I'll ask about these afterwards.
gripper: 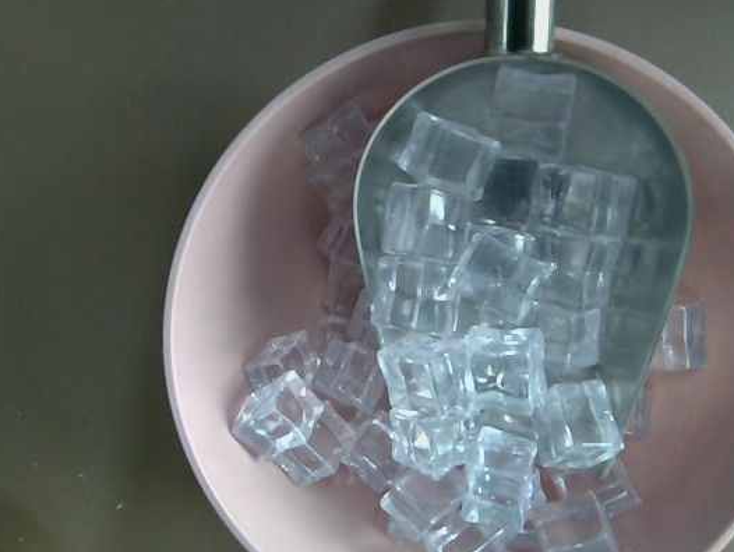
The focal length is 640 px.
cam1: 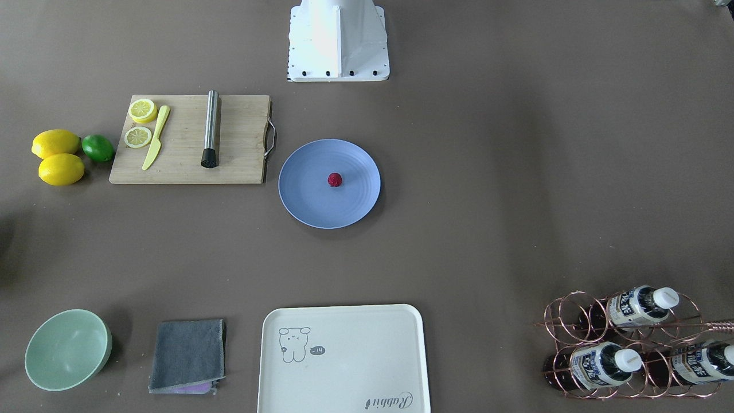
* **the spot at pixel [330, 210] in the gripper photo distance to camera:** 27 centimetres
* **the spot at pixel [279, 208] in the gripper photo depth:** 25 centimetres
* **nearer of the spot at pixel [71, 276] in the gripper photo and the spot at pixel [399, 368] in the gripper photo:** the spot at pixel [399, 368] in the gripper photo
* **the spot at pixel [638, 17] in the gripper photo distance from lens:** 29 centimetres
